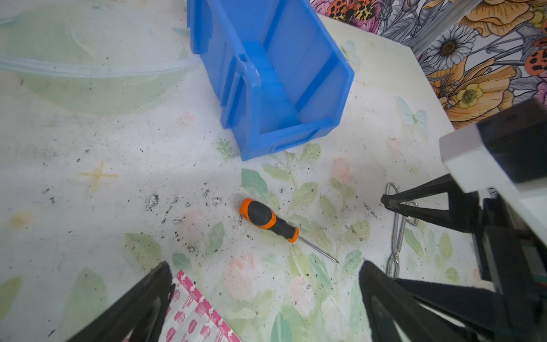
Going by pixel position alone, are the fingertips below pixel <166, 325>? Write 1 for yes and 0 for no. 0
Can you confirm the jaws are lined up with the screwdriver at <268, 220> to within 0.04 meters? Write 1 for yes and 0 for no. 0
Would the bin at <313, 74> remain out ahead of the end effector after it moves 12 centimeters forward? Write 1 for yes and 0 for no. 1
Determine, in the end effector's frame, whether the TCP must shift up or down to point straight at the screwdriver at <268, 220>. down
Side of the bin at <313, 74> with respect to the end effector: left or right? right
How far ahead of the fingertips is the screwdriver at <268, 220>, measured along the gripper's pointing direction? ~11.3 centimeters
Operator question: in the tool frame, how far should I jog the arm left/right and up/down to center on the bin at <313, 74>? 7.3 centimeters right; 7.2 centimeters up
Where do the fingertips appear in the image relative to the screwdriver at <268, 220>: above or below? below
